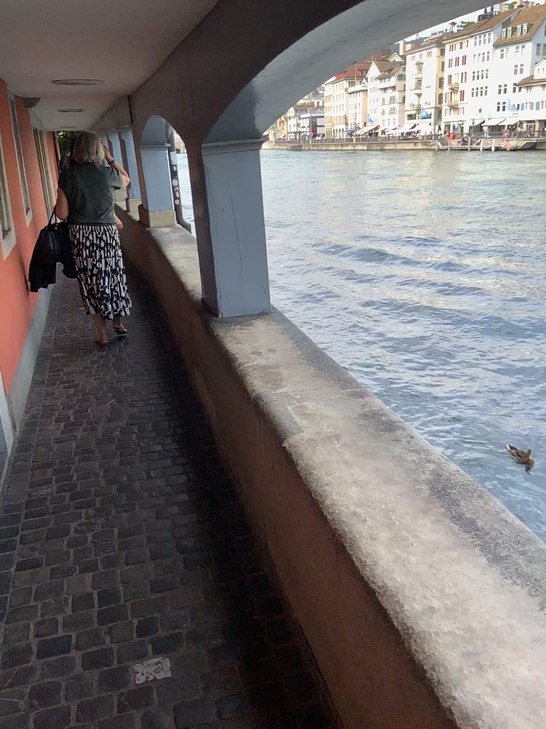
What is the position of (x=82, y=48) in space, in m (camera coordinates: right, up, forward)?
(-0.94, 1.53, 3.01)

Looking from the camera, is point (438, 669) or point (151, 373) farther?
point (151, 373)

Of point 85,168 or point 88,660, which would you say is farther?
point 85,168

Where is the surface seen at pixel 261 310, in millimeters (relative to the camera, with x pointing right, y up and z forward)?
(-53, 241, 3174)

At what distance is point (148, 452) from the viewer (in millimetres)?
3145

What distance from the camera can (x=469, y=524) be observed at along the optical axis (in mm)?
1411

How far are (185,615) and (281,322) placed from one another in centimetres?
148

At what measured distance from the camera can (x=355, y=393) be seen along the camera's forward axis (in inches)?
86.3

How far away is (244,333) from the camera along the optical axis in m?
2.87

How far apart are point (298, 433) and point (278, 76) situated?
1096mm

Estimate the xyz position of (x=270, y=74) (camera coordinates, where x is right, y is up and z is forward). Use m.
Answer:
(0.00, 0.86, 1.84)

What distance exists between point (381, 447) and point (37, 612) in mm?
1303

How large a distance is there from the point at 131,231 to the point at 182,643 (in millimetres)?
3716

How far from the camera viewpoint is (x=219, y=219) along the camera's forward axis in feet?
10.0

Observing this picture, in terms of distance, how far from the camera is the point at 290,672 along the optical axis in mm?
1791

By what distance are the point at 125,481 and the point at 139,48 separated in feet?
7.00

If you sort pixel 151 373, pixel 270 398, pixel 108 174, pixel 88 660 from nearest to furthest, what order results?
1. pixel 88 660
2. pixel 270 398
3. pixel 151 373
4. pixel 108 174

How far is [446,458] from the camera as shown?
1758 mm

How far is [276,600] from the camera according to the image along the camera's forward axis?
2072 millimetres

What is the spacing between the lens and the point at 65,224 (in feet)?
15.3

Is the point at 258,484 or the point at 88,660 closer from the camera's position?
the point at 88,660

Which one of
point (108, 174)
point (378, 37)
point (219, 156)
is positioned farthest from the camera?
point (108, 174)

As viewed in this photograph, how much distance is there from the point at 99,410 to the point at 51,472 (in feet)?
2.48
